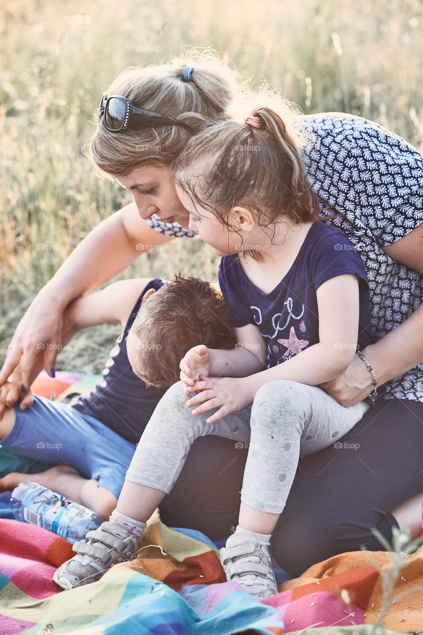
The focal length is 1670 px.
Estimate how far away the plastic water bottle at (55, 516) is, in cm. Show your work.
Endpoints: (12, 490), (95, 529)
Real size ≈ 16.3 cm
Size in pixels = √((95 − 12)² + (529 − 490)²) = 92 px
Distance = focal length × real size ÷ size in pixels = 1670 × 16.3 ÷ 92 = 295.9 cm
